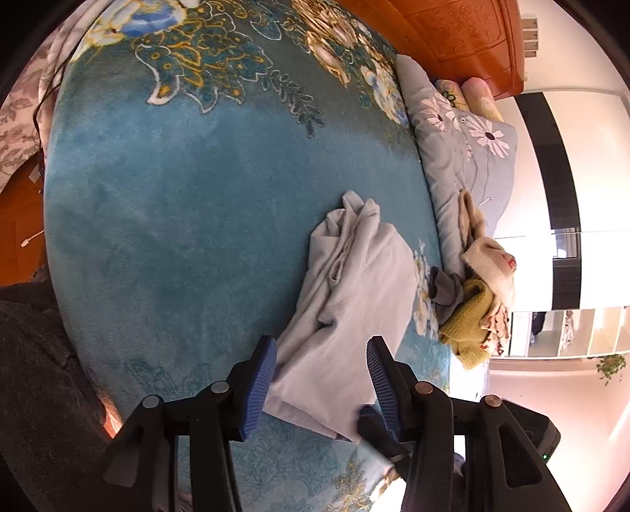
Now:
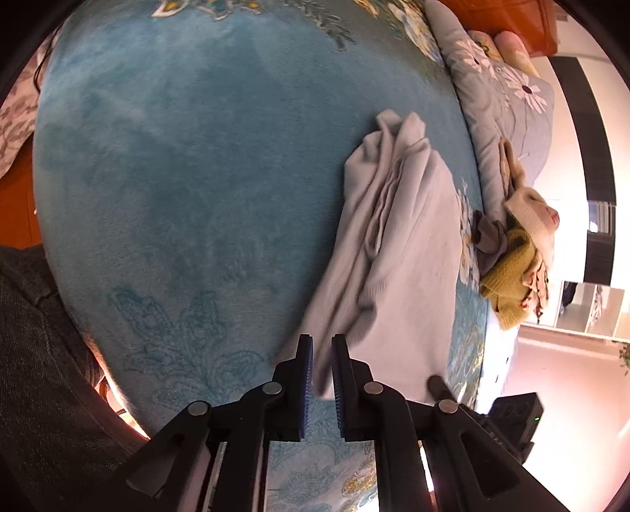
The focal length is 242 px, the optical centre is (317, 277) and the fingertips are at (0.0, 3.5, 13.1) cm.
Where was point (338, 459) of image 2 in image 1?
[312, 492]
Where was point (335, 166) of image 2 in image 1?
[299, 257]
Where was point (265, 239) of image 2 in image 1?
[245, 323]
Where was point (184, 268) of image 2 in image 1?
[186, 347]
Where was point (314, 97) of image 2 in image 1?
[283, 194]
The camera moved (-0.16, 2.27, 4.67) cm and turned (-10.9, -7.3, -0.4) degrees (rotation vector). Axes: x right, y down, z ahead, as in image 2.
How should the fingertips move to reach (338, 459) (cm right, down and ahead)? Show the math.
Same point in image 1: (312, 492)
Lens distortion: too large to triangulate
Depth ~ 20.9 cm
Right of the camera ~ 2.3 cm
Down from the camera ~ 19.8 cm
From the fingertips = (right, down, depth) - fingertips = (2.3, 19.8, 20.9) - (0.0, 3.5, 13.1) = (2.3, 16.3, 7.8) cm
Would closing now pinch that exact spot? no
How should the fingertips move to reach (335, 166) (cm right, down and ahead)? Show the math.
Same point in image 1: (299, 257)
Lens distortion: too large to triangulate
Depth ~ 16.6 cm
Right of the camera ~ 1.3 cm
Down from the camera ~ -8.2 cm
From the fingertips = (right, down, depth) - fingertips = (1.3, -8.2, 16.6) - (0.0, 3.5, 13.1) = (1.3, -11.7, 3.5) cm
Would closing now pinch that exact spot? no
